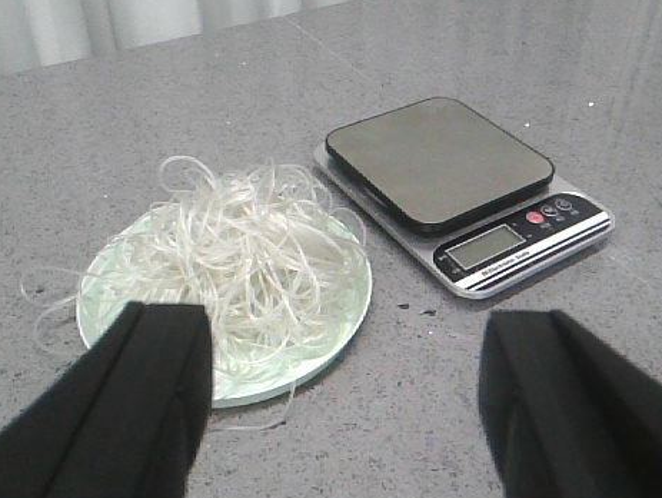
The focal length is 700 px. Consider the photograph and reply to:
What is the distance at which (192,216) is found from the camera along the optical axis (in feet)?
1.325

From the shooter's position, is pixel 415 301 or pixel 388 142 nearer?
pixel 415 301

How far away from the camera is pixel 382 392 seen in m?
0.411

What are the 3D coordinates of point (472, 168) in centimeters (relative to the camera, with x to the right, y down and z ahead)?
(10.6, -6.0, 51.9)

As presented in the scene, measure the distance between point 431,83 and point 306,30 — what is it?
7.34 inches

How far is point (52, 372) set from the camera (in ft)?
1.397

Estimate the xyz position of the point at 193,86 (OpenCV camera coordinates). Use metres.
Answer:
(-0.137, -0.162, 0.694)

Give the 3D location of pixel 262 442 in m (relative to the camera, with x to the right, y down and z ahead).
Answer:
(-0.036, 0.103, 0.388)

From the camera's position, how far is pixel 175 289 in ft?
1.343

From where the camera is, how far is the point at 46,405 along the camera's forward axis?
0.288ft

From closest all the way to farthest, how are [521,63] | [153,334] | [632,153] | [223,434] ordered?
[153,334], [223,434], [632,153], [521,63]

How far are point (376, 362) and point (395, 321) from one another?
36mm

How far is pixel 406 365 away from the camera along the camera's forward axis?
16.76 inches

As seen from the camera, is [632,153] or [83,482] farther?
[632,153]

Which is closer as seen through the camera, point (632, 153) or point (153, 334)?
point (153, 334)

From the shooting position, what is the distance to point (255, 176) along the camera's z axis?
0.418 meters

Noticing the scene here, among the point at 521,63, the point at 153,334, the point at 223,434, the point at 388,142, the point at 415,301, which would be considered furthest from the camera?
the point at 521,63

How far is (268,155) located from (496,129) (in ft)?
0.634

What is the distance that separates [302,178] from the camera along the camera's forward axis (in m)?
0.548

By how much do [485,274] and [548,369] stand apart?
0.363 m

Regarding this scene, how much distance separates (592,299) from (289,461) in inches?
8.88

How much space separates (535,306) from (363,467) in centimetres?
16.3

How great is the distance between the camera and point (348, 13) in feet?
2.743
